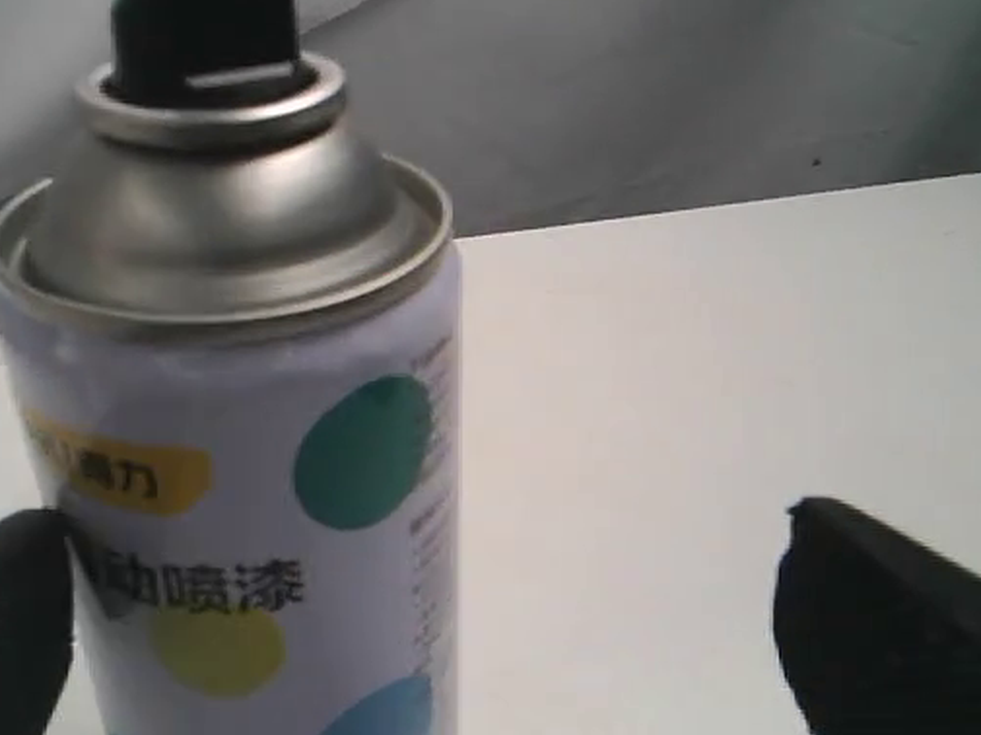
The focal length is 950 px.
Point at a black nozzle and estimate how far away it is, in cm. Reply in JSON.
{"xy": [202, 16], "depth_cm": 10.3}
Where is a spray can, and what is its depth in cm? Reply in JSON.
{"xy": [230, 284], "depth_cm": 10.1}
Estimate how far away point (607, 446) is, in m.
0.292
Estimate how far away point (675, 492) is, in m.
0.273
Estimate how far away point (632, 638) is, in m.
0.228
